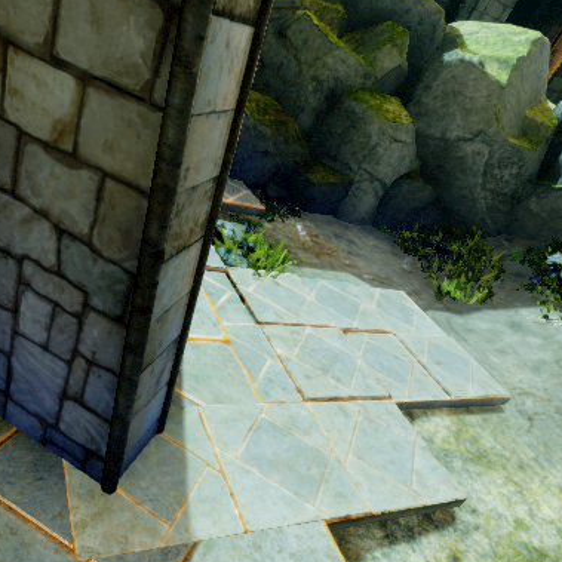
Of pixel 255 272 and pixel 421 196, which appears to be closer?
pixel 255 272

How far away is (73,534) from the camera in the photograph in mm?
2562

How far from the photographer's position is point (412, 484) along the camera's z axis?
14.0 ft

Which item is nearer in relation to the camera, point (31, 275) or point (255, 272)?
point (31, 275)

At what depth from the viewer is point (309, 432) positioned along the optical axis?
421 centimetres

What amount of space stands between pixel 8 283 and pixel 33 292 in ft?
0.62

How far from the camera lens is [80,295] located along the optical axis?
7.82 ft

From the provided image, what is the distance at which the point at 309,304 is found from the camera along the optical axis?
622 cm

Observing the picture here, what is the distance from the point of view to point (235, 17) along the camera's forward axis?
2.05 metres

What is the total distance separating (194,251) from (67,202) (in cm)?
76

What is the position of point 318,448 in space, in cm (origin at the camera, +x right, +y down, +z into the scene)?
(30, 145, 409)

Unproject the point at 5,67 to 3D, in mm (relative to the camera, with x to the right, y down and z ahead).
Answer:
(-1247, -962, 2048)

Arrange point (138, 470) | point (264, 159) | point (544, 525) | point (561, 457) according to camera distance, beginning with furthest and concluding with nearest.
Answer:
point (264, 159), point (561, 457), point (544, 525), point (138, 470)

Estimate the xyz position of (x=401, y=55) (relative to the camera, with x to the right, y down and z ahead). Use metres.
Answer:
(2.28, -4.44, 10.34)

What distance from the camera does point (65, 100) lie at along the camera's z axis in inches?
79.1

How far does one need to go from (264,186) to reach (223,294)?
4533 mm

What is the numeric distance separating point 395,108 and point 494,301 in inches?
161

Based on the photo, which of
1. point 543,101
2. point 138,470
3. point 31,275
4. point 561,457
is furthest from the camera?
point 543,101

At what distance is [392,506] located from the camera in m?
3.94

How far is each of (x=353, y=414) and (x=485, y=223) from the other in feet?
23.3

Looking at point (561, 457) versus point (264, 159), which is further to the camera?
point (264, 159)

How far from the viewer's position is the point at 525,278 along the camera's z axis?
931 cm

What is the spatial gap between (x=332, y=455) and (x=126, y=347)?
2.42 metres
